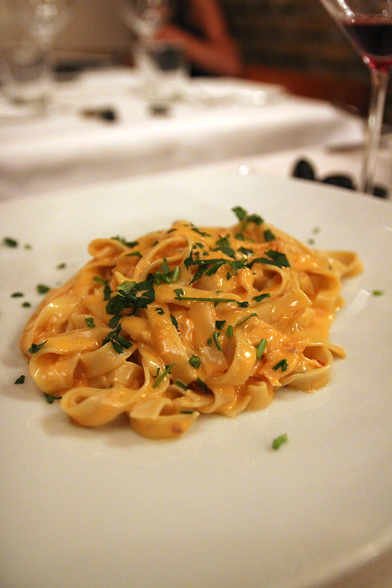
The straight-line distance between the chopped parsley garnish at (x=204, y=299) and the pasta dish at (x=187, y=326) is 13 millimetres.
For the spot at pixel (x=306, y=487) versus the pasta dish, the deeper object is the pasta dish.
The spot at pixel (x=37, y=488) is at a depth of 242 millimetres.
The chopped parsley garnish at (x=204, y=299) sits 298 millimetres from the camera.
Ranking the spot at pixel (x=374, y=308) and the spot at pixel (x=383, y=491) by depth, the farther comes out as the spot at pixel (x=374, y=308).
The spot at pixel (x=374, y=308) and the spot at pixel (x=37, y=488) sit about 166 millimetres from each other.
